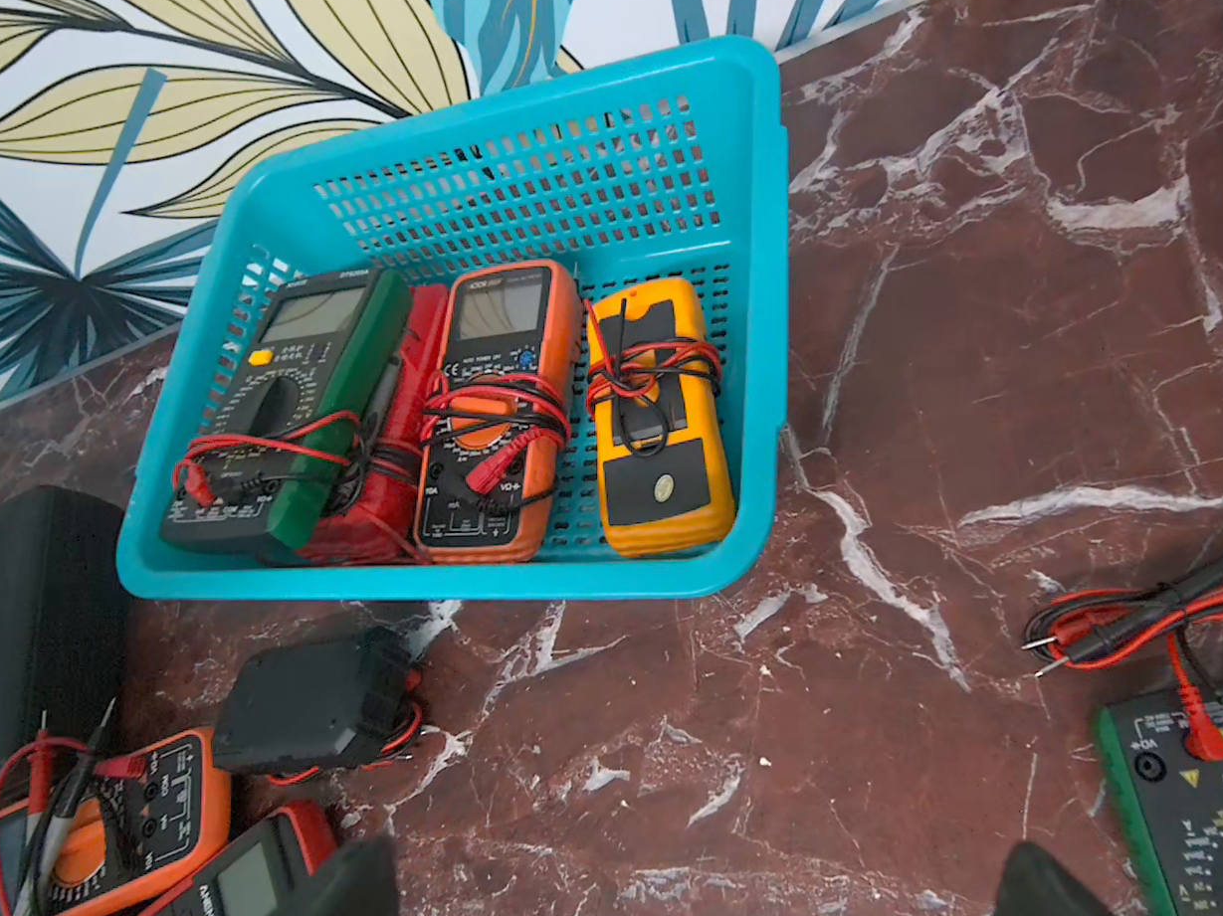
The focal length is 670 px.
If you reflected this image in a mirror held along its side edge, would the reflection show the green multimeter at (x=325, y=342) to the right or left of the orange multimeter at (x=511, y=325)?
right
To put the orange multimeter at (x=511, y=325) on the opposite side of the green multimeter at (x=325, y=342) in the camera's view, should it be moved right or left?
left
